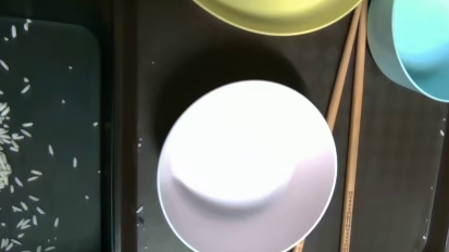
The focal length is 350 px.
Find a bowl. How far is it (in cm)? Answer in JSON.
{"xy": [247, 171], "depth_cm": 26.8}
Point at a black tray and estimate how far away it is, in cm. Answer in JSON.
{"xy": [198, 54], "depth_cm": 24.4}
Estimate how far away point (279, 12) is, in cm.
25.4
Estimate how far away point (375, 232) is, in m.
0.323
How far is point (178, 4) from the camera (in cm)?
23.4
